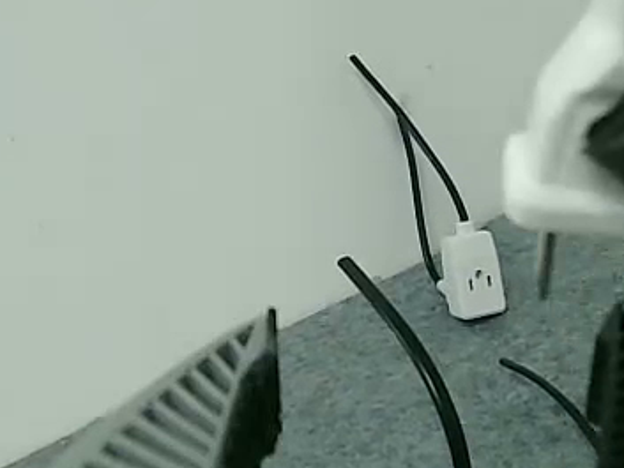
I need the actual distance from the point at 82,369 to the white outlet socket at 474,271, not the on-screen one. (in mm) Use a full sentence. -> In the real scene, the point at 82,369 and the white outlet socket at 474,271 are separated by 249 millimeters, point to point.
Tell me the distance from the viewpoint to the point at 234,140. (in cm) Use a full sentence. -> The camera sees the point at 234,140 at a depth of 50.2 centimeters.
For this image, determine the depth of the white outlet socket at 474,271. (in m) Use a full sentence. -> The white outlet socket at 474,271 appears at a camera distance of 0.473 meters.
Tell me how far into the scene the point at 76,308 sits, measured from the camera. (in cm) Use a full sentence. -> The point at 76,308 has a depth from the camera of 49.7 centimeters.
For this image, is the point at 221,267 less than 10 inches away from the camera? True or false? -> False
